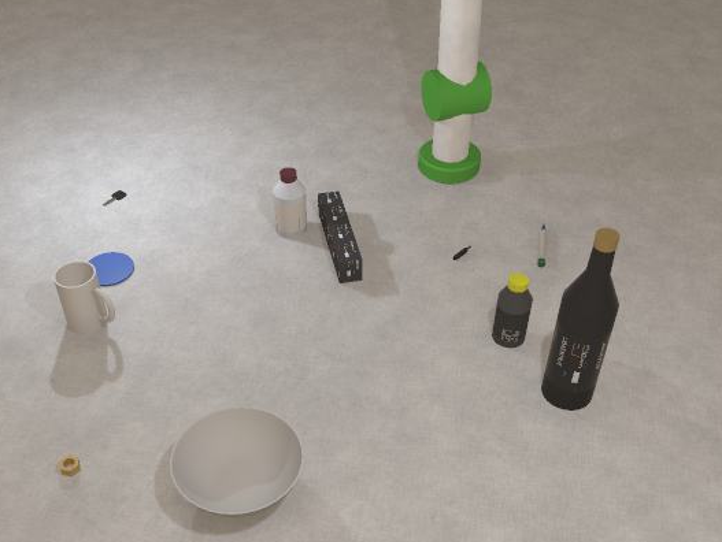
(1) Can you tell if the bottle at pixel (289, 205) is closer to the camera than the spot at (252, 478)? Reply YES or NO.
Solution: NO.
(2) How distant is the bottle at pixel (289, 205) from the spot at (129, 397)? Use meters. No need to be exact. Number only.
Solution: 0.5
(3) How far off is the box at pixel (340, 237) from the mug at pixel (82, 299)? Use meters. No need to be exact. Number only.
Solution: 0.4
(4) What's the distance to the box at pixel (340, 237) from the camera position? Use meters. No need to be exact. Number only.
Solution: 1.5
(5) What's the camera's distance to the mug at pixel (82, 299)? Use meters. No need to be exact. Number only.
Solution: 1.4
